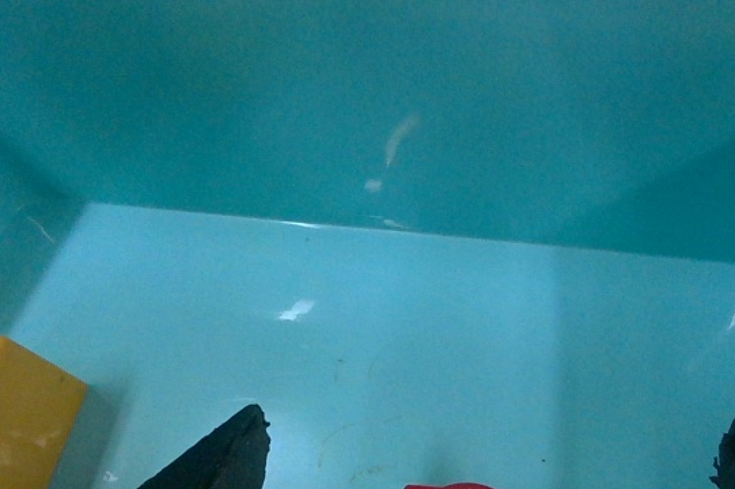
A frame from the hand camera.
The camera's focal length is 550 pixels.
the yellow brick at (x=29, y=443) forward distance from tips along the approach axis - 35 mm
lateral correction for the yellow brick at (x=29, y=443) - left
